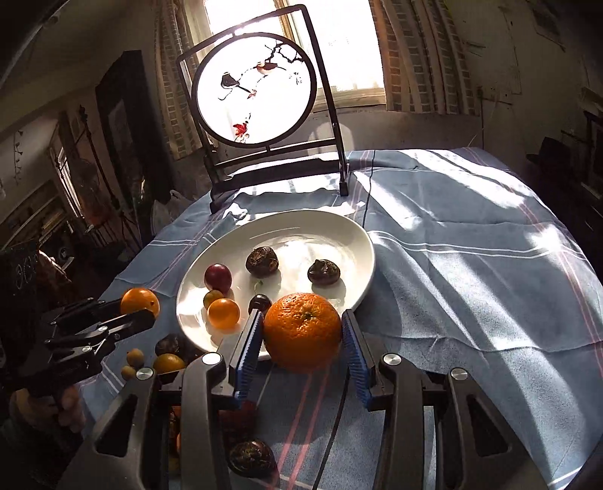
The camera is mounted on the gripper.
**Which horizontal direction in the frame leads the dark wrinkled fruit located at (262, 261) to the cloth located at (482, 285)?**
Right.

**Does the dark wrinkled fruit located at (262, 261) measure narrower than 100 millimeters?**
Yes.

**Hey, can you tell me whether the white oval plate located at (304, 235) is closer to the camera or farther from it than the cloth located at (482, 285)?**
Farther.

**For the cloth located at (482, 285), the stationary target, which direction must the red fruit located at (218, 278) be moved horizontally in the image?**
Right.

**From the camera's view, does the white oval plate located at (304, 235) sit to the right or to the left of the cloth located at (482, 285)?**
Left.

